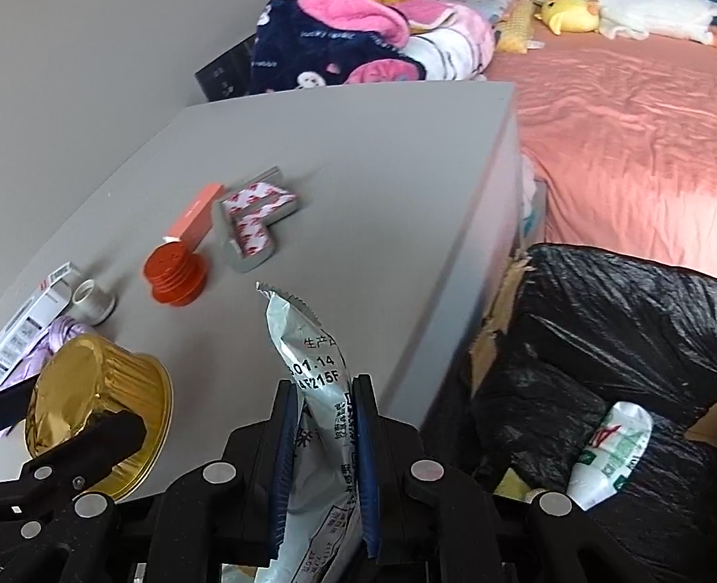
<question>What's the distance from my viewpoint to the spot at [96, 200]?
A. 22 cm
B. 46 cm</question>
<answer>B. 46 cm</answer>
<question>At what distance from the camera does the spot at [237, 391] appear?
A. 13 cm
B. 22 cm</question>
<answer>B. 22 cm</answer>
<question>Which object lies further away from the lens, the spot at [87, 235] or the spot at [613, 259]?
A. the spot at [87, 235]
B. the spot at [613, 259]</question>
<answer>A. the spot at [87, 235]</answer>
